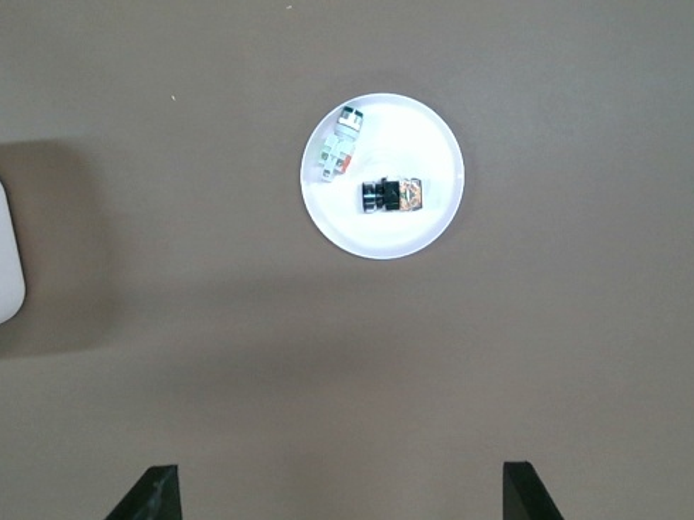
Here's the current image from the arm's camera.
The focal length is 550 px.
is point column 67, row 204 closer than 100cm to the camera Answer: Yes.
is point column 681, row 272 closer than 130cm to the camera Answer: Yes.
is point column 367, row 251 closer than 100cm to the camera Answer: Yes.
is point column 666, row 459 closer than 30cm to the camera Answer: No.
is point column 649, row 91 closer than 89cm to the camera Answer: Yes.
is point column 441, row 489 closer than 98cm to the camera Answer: Yes.
